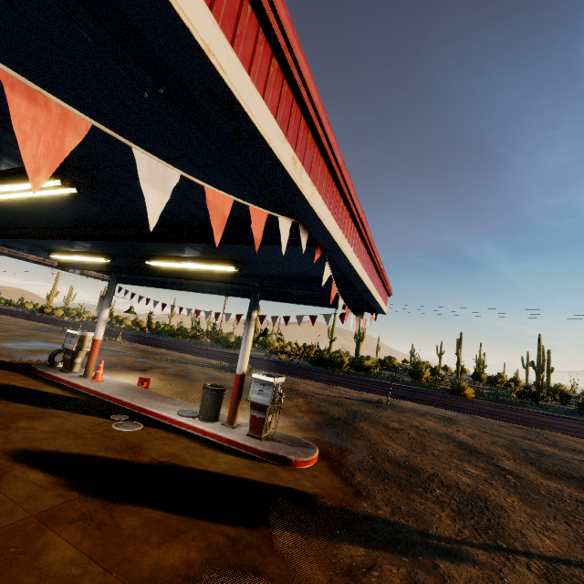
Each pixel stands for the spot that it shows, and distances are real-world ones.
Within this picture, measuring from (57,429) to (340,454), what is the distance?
6632 millimetres

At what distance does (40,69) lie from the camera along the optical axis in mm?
2053

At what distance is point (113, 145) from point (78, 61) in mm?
985

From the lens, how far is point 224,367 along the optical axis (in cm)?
1784

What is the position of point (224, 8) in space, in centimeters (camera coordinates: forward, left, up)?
(150, 35, 145)

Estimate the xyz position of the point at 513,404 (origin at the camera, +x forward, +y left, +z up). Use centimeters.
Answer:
(2267, -1718, -875)

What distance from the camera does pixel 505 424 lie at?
13.6 meters

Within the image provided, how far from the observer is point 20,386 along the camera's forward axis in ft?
28.9

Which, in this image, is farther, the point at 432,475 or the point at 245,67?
the point at 432,475

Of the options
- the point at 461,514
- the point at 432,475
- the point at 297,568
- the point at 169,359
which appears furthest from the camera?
the point at 169,359

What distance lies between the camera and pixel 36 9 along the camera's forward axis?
163 cm

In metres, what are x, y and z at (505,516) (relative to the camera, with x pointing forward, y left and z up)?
(5.59, -4.08, -4.30)

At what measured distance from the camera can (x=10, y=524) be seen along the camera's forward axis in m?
3.65

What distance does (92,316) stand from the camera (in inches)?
2606

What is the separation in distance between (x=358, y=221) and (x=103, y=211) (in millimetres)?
4156

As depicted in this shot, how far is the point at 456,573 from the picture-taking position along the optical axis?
3932mm

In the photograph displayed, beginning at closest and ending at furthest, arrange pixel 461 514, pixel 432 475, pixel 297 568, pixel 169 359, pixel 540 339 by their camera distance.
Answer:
pixel 297 568
pixel 461 514
pixel 432 475
pixel 169 359
pixel 540 339

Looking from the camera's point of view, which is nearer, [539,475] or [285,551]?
[285,551]

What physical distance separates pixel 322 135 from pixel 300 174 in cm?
55

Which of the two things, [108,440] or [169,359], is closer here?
[108,440]

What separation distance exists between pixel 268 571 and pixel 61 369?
11.3 meters

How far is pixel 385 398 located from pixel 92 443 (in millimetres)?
13769

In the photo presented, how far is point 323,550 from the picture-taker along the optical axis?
4020 millimetres
